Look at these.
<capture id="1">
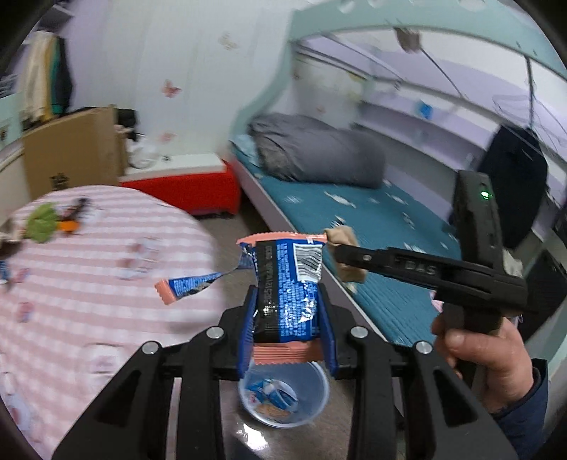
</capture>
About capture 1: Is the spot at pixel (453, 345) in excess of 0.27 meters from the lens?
No.
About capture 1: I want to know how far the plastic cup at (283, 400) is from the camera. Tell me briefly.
Maybe 0.631 meters.
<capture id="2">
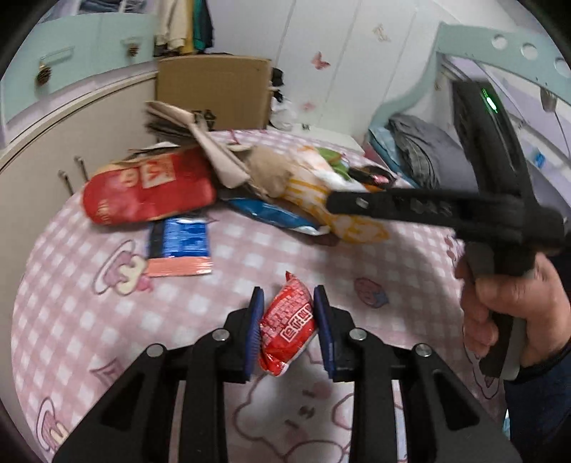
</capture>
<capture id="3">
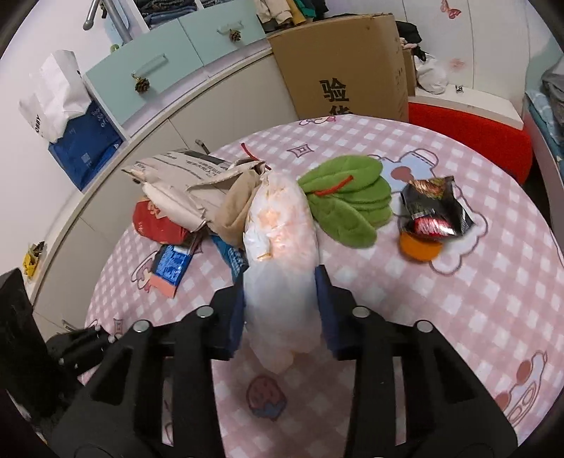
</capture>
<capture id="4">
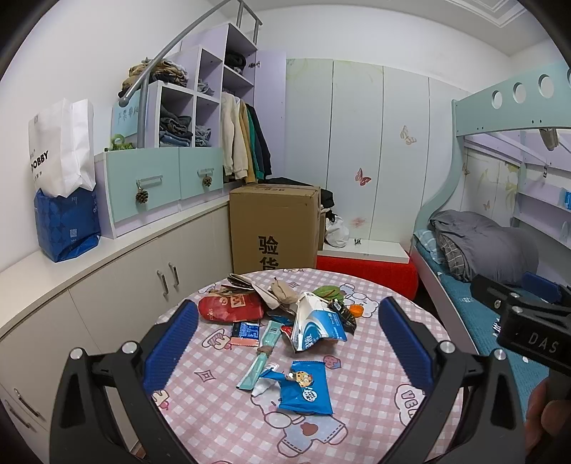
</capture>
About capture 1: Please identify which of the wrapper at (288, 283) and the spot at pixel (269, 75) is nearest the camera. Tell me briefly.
It looks like the wrapper at (288, 283) is nearer.
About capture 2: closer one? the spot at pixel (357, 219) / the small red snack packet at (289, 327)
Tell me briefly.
Looks like the small red snack packet at (289, 327).
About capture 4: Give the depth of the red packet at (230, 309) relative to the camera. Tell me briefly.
0.378 meters.
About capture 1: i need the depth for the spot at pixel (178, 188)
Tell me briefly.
Approximately 1.188 meters.
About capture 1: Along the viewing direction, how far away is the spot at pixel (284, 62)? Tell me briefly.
1.234 meters.
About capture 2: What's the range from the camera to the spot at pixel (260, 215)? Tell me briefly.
About 0.188 meters from the camera.
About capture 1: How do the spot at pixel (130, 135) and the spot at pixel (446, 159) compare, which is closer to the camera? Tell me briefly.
The spot at pixel (130, 135) is closer to the camera.
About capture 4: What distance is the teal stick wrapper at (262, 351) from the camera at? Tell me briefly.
That's 0.301 meters.
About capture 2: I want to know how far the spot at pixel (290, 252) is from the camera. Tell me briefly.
Roughly 0.174 meters from the viewpoint.
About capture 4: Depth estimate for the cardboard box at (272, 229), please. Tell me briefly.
That's 1.090 meters.
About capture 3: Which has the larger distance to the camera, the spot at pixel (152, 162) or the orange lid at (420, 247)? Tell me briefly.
The spot at pixel (152, 162).
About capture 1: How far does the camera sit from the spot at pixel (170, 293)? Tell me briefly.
0.123 meters from the camera.
